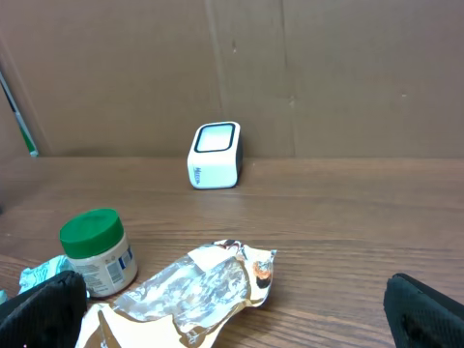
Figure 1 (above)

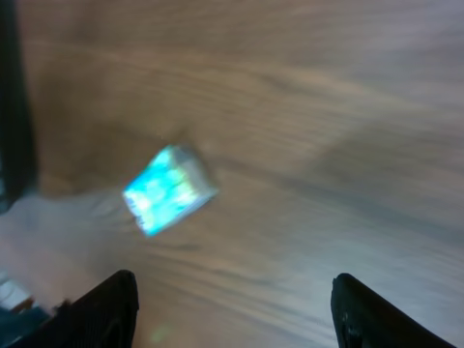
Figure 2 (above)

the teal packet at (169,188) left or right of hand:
left
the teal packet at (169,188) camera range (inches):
9.7
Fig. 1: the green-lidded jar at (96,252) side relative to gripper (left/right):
left
